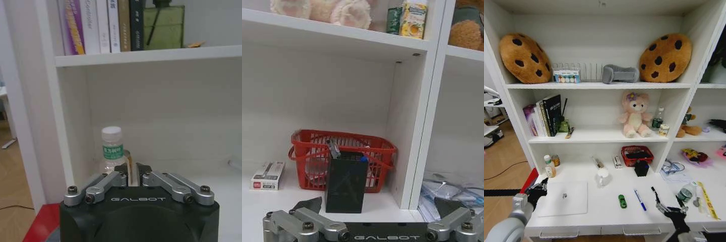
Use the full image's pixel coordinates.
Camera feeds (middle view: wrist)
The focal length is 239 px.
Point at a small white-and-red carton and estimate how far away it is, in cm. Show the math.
Pixel: (268, 176)
Edges: (253, 175), (281, 175)
Size in the image = 281 - 253 = 28 px
Real size ≈ 6.1 cm
Distance from the camera = focal length × real size / size in the image = 239 × 6.1 / 28 = 52.1 cm
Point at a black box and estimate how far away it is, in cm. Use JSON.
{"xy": [344, 182], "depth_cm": 45.1}
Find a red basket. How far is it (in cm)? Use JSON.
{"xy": [307, 145], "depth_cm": 50.3}
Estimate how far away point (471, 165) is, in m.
0.783
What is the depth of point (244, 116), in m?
0.649
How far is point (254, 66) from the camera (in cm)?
62.3
